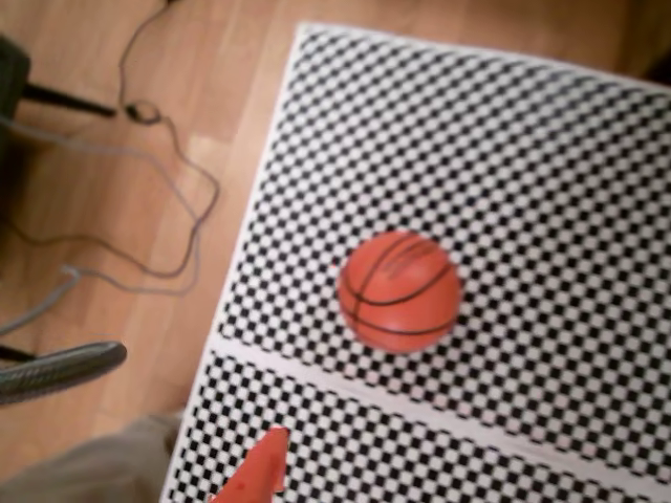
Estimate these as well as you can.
[request] Measure the width of the basketball from the image.
(A) 0.055m
(B) 0.113m
[reply] A
[request] How far is it from the basketball @ column 399, row 291 over to the mat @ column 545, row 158?
(A) 0.129m
(B) 0.253m
(C) 0.500m
(D) 0.065m
[reply] A
[request] Depth estimate for the mat, please.
(A) 0.209m
(B) 0.348m
[reply] A
